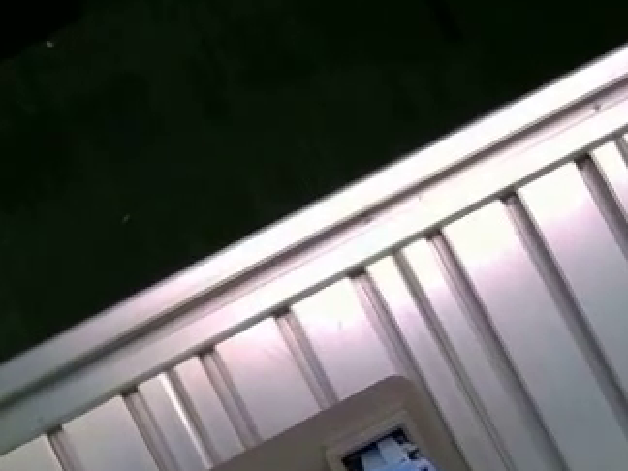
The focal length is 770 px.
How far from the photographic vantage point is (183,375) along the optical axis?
1.158 ft

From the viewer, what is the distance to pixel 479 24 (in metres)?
1.200

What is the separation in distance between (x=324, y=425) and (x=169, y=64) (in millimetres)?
981

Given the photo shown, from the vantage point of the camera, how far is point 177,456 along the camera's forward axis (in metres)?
0.347

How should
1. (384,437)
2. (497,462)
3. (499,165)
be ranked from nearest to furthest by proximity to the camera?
(384,437), (497,462), (499,165)

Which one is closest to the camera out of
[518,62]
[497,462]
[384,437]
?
[384,437]

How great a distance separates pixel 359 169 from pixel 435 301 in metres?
0.826

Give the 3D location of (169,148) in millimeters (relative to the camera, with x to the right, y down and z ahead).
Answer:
(-218, -130, 1203)

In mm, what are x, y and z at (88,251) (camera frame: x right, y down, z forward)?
(-339, 26, 1179)

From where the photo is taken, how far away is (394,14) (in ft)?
3.984

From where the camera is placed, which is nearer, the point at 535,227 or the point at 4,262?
the point at 535,227

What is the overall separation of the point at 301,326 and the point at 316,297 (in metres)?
0.015

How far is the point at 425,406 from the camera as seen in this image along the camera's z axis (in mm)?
339

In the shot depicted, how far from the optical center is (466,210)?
361 mm

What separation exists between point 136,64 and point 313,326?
3.178ft

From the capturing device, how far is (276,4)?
4.048 feet

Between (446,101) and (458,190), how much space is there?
33.36 inches

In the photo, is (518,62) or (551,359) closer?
(551,359)

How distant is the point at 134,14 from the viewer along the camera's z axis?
1249 millimetres

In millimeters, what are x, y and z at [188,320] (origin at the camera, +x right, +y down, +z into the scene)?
(-58, 40, 361)

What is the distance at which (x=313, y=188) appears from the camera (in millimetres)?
1167

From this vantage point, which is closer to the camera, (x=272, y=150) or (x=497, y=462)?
(x=497, y=462)

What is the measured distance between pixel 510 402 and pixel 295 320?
0.349 feet
